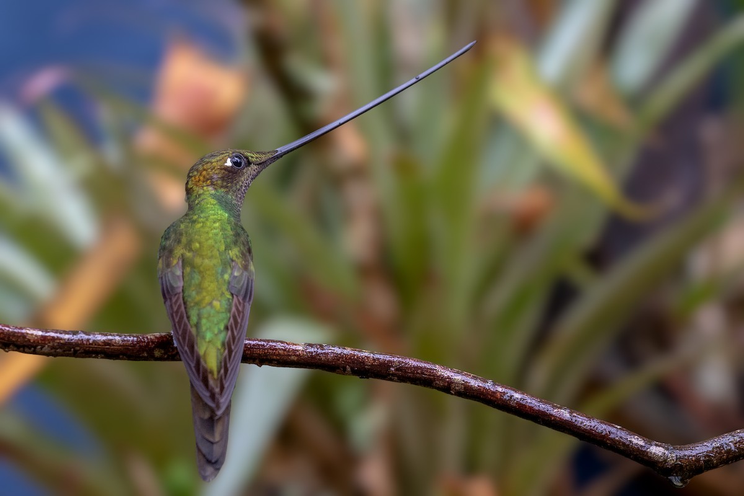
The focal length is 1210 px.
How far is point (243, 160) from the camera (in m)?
0.416
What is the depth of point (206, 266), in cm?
45.9
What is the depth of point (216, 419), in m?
0.385
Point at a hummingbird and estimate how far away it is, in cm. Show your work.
Position in the image: (220, 276)
Endpoints: (199, 473), (261, 152)
Size in the image = sqrt((261 - 199)**2 + (473 - 152)**2) = 327 px
Actual size ~ 11.8 cm
Depth = focal length * actual size / size in the image = 1210 * 11.8 / 327 = 43.7 cm
